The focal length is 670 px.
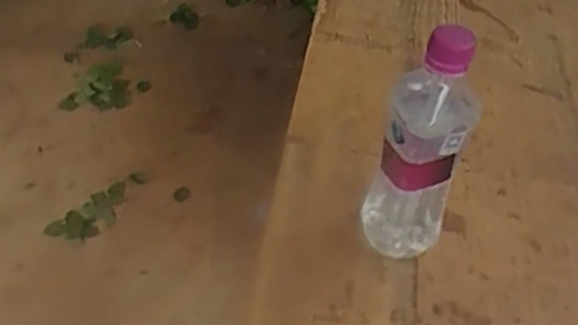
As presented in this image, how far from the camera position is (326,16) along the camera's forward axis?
2.584 ft

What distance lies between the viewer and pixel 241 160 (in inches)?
70.54

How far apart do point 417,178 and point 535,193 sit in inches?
7.48

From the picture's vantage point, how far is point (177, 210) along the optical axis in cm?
168.5

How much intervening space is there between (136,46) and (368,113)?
1.525m

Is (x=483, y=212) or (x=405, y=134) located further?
(x=483, y=212)

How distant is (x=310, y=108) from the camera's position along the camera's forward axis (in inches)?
26.50

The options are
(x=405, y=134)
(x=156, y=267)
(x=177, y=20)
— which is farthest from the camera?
(x=177, y=20)

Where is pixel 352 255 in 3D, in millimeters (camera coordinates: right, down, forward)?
(52, 77, 551)

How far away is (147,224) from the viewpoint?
1677 millimetres

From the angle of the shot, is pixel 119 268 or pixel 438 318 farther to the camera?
pixel 119 268

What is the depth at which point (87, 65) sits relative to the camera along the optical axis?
7.055ft

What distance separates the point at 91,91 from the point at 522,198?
64.06 inches

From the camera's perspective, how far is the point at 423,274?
1.774 feet

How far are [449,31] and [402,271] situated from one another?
210 millimetres

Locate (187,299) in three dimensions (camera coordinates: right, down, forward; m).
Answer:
(-0.223, 0.301, 1.467)

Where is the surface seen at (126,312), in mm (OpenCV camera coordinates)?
(-368, 339, 1507)

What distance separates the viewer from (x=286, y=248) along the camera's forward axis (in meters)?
0.552

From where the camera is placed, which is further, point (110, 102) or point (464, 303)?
point (110, 102)

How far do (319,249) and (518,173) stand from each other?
21.5cm

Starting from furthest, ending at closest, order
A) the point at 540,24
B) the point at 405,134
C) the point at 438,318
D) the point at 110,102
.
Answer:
the point at 110,102 > the point at 540,24 > the point at 438,318 > the point at 405,134

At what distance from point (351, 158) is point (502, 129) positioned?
0.161 meters

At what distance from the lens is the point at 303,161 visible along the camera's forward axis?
24.57 inches
